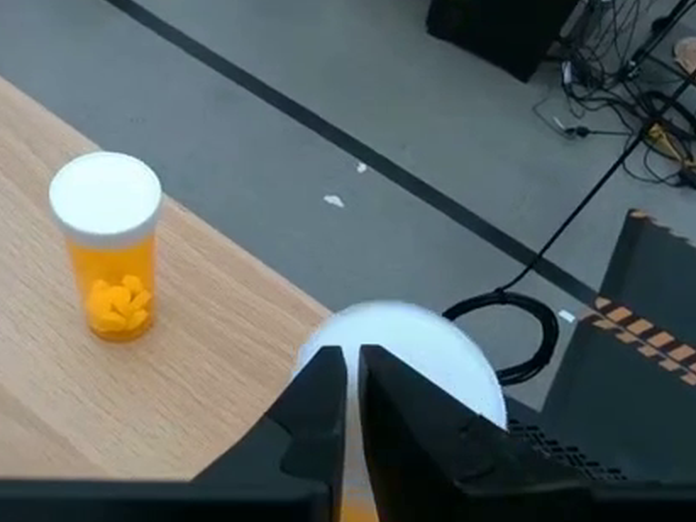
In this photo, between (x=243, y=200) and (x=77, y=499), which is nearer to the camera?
(x=77, y=499)

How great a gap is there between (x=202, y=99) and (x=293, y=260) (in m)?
0.635

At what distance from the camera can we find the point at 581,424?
1412mm

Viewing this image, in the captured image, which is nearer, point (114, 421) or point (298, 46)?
point (114, 421)

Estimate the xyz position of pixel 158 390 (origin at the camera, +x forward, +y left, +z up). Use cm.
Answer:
(16.7, 6.0, -4.1)

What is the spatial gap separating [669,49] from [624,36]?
0.642ft

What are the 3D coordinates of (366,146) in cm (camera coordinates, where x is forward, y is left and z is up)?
(176.6, -5.3, 36.3)

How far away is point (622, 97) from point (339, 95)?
4.071 feet

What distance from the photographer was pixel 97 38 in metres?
1.705

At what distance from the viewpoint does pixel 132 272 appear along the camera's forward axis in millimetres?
146

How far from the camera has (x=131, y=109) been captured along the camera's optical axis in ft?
5.180

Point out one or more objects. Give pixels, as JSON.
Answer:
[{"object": "white cap", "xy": [420, 351]}]

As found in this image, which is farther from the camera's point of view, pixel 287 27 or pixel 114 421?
pixel 287 27

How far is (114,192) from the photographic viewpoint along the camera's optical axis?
0.129 m

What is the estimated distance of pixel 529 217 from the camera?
178.9 cm

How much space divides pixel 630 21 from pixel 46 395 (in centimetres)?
299.6

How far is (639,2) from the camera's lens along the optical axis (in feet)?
8.535

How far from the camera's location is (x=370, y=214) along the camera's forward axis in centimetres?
161.1
